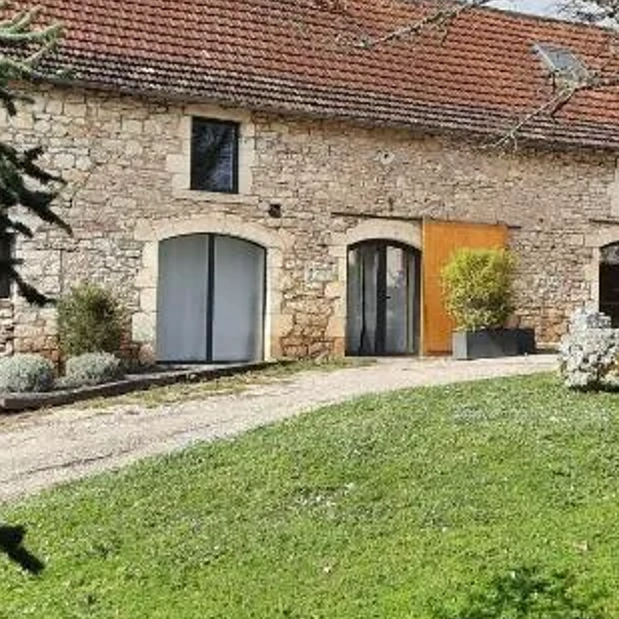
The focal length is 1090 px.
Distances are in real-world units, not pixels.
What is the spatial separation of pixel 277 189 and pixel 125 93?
9.01ft

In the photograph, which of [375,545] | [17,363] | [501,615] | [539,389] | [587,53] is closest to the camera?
[501,615]

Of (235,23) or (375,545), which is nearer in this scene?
(375,545)

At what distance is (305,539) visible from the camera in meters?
7.09

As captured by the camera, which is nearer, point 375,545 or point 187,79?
point 375,545

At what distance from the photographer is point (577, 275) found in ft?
61.6

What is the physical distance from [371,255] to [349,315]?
3.50ft

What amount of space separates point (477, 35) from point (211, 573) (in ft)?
52.2

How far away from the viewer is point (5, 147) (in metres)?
3.92

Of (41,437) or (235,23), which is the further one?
(235,23)

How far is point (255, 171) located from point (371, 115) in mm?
2090

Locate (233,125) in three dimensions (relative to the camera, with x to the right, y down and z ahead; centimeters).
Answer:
(-118, -286, 1689)

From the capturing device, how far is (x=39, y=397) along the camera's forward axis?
1422 cm

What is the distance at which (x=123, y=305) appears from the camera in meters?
16.2

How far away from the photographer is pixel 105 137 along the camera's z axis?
16.0m

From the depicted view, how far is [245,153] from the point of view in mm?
16890

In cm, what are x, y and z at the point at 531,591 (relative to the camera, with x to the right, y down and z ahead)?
(116, 147, 570)

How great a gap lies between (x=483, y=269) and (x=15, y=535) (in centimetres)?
1405

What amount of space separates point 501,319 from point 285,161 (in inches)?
165

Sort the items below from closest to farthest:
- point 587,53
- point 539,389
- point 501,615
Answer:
point 501,615 < point 539,389 < point 587,53

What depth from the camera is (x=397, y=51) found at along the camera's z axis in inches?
755

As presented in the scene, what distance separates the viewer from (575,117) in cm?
1909

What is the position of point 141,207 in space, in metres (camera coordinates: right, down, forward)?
(-2.48, -1.52, 16.26)
